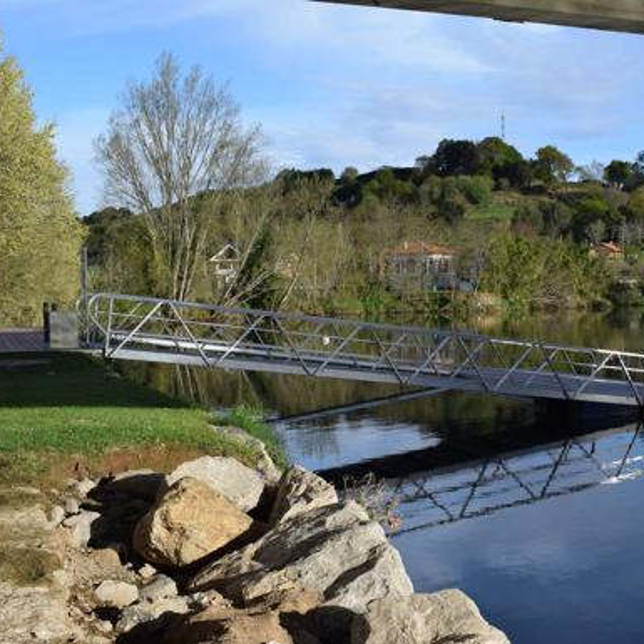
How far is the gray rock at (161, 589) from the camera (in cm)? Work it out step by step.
Opposite edges: (140, 593), (177, 585)
True span ≈ 31.5 cm
Span in pixels = √((177 - 140)² + (593 - 585)²) = 38 px
Focal length ≈ 970 px
Distance from the camera = focal length × true span / span in pixels = 970 × 31.5 / 38 = 804.1 cm
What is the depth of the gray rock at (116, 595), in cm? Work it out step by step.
Opposite edges: (92, 592), (139, 596)
True span ≈ 37.1 cm
Span in pixels = √((139 - 92)² + (596 - 592)²) = 47 px
Distance from the camera = focal length × true span / span in pixels = 970 × 37.1 / 47 = 765.7 cm
